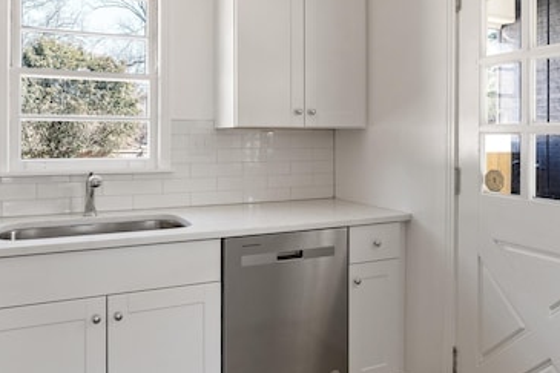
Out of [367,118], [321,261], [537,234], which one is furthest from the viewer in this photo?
[367,118]

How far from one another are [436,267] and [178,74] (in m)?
1.64

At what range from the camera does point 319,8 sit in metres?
2.68

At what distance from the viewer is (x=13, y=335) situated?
182 centimetres

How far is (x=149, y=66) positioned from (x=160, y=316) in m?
1.36

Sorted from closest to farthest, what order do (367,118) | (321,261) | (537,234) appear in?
(537,234) → (321,261) → (367,118)

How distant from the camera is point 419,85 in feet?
8.17

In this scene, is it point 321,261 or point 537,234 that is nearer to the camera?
point 537,234

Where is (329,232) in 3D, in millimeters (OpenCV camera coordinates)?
(222, 208, 2380)

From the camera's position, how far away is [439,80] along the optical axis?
237cm

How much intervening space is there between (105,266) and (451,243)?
4.94ft

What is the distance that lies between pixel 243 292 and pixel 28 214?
1.13 metres

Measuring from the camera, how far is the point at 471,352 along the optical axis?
2.31 metres

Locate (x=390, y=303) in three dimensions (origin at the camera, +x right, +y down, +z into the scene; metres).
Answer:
(0.54, 0.57, 2.61)

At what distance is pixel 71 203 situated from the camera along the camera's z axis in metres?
2.52

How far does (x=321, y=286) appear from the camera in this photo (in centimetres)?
239

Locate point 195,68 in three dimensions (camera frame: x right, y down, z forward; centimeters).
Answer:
(-47, -65, 276)

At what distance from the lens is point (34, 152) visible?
2.49 m

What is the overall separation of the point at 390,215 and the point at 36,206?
5.70 feet

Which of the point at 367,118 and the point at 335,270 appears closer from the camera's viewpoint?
the point at 335,270

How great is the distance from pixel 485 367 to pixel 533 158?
0.91 metres

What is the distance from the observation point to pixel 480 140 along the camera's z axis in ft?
7.27

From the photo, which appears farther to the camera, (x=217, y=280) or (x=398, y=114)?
(x=398, y=114)
